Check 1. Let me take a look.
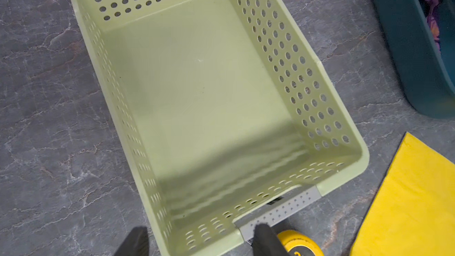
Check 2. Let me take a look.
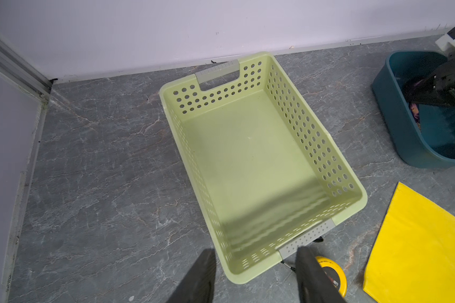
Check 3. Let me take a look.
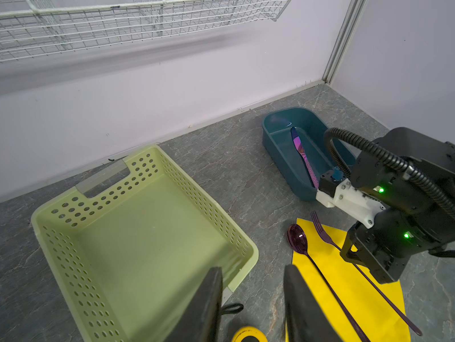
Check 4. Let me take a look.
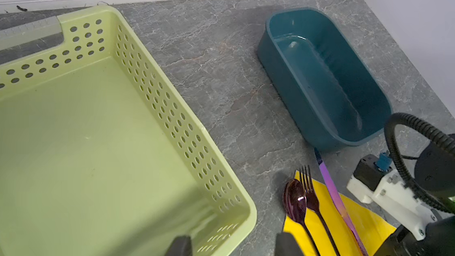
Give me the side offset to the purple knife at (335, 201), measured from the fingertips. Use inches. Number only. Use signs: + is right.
+6.4
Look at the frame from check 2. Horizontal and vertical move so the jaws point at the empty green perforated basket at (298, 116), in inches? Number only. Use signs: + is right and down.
+3.4, -0.2
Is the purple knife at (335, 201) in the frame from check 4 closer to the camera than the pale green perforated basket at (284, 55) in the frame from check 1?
Nope
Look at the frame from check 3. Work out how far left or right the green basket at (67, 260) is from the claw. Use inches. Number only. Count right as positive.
-10.8
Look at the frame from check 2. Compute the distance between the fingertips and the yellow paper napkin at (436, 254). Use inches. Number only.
15.2
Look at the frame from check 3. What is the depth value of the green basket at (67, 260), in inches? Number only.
11.4
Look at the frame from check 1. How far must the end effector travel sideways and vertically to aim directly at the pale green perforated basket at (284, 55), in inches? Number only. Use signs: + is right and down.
+4.3, -0.6
